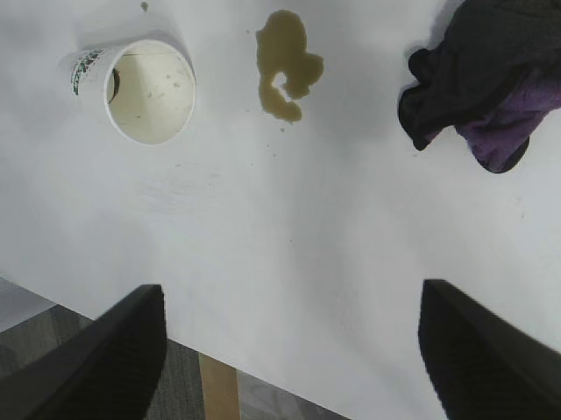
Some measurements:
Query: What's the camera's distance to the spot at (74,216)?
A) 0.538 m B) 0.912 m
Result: A)
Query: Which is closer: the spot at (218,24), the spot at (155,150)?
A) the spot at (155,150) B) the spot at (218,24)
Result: B)
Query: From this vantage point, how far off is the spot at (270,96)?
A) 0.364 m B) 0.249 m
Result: A)
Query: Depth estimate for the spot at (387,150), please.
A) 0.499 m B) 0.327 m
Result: B)
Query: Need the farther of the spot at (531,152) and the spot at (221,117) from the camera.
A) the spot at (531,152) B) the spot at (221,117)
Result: B)
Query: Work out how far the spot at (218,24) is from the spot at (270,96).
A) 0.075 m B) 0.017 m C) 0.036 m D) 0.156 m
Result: A)
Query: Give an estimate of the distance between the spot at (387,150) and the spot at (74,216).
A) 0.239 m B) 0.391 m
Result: B)
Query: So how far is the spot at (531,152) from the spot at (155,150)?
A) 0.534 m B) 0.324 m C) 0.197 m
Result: B)
